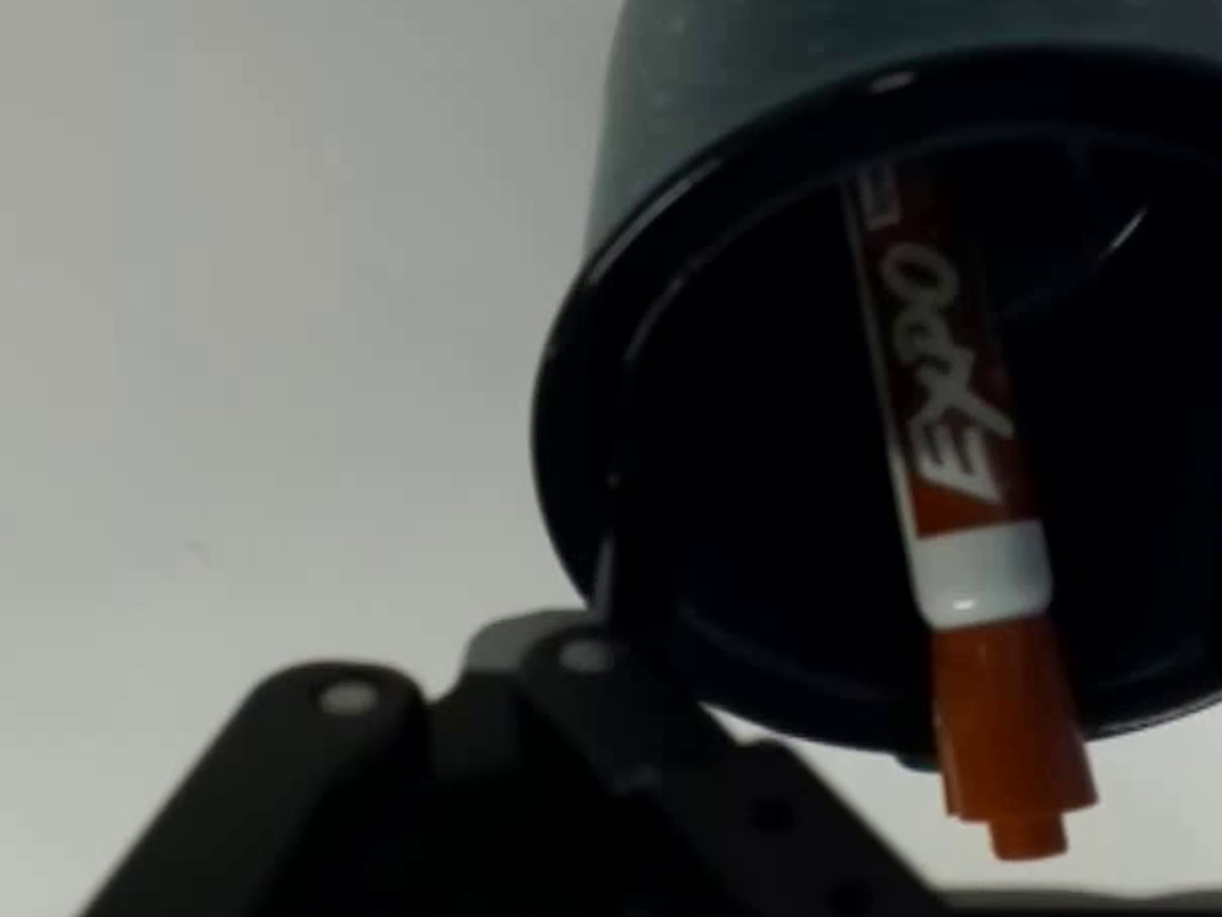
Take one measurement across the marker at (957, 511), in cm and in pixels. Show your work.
True span ≈ 1.6 cm
Opposite edges: (901, 523), (1030, 498)
Span in the image = √((1030 - 901)² + (523 - 498)²) = 131 px
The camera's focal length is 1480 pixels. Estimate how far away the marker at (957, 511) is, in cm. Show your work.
Depth = focal length · true span / span in the image = 1480 · 1.6 / 131 = 18.1 cm
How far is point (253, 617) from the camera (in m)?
0.32
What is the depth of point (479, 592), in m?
0.31
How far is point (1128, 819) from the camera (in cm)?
35.5
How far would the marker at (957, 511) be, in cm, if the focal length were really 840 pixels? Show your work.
Depth = focal length · true span / span in the image = 840 · 1.6 / 131 = 10.3 cm
